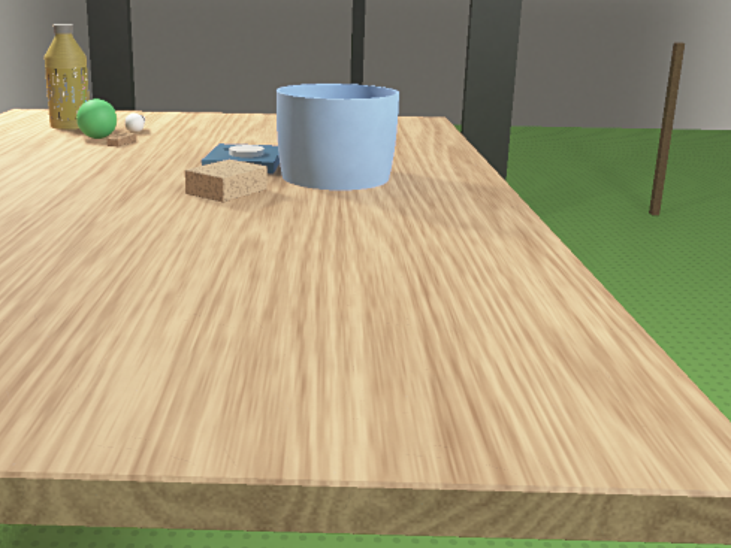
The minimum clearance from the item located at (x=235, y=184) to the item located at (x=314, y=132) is 3.5 centimeters.
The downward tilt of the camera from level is 21°.
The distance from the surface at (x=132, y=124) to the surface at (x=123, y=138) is 8.9 centimeters.
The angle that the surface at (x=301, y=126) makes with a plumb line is 1°.
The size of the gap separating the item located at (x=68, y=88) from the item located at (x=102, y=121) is 7.0 centimeters.
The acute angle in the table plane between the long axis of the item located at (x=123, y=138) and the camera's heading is 13°.
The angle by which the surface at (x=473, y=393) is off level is 0°.
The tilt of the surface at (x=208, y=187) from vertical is 0°.
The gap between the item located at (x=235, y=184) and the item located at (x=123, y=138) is 27.2 centimeters.
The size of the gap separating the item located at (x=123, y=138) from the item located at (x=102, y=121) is 1.8 centimeters.
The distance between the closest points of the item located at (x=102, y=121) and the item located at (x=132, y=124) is 2.6 centimeters.
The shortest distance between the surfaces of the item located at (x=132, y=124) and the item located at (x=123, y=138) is 4.7 centimeters.
